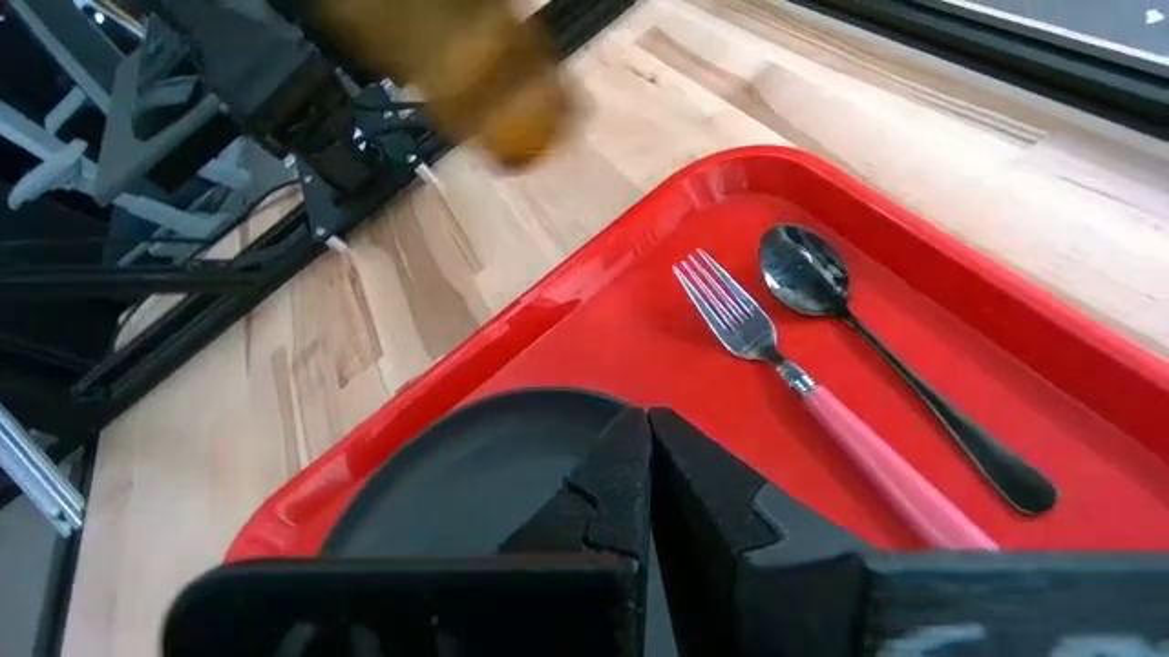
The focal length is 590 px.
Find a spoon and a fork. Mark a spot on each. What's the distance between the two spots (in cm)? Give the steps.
Spoon: at (806, 274), depth ≈ 30.0 cm
Fork: at (733, 312), depth ≈ 31.9 cm
Difference in the image plane ≈ 3.8 cm
Depth difference = 31.9 − 30.0 = 1.9 cm
Total distance = √(difference in the image plane² + depth difference²) = √(3.8² + 1.9²) = 4.2 cm
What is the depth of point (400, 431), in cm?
37.8
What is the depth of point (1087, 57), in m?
0.296
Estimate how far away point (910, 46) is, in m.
0.375
